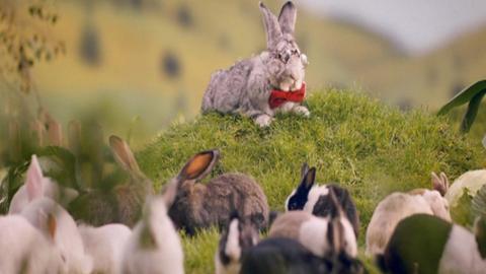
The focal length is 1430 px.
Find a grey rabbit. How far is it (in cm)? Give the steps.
Location: (215, 197)
Edge pixels: (177, 191), (267, 205)
Apparent size = sqrt((267 - 177)^2 + (205 - 191)^2) = 91 px
Physical size ≈ 29.8 cm
Depth = focal length * physical size / apparent size = 1430 * 29.8 / 91 = 468.3 cm
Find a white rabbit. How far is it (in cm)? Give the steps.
Location: (404, 210)
Edge pixels: (367, 235), (448, 186)
Apparent size = sqrt((448 - 367)^2 + (235 - 186)^2) = 95 px
Physical size ≈ 24.2 cm
Depth = focal length * physical size / apparent size = 1430 * 24.2 / 95 = 364.3 cm
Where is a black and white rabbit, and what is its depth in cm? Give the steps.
Location: (321, 198)
Edge pixels: (297, 187), (358, 216)
Apparent size = sqrt((358 - 297)^2 + (216 - 187)^2) = 68 px
Physical size ≈ 20.4 cm
Depth = focal length * physical size / apparent size = 1430 * 20.4 / 68 = 429.0 cm
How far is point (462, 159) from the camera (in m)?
6.050
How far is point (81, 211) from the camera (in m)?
3.253
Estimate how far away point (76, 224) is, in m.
3.295
